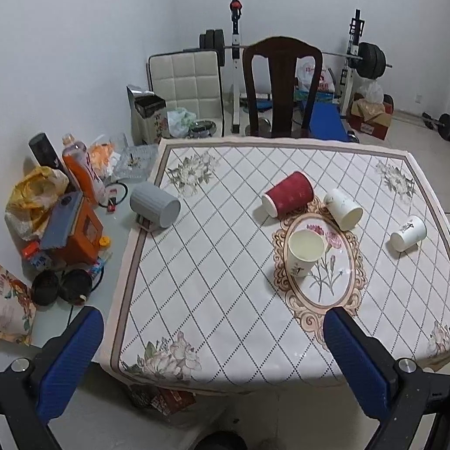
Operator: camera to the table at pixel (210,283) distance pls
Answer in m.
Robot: ~0.551 m
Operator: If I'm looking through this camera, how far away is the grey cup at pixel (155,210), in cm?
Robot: ~59.3 cm
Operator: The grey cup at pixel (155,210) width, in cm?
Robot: ~8.2 cm
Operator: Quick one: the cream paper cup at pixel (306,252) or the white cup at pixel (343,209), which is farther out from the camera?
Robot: The white cup
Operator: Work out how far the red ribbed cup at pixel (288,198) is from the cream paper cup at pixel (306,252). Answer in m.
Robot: ~0.164 m
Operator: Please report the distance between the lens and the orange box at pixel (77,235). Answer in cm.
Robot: ~52.2 cm
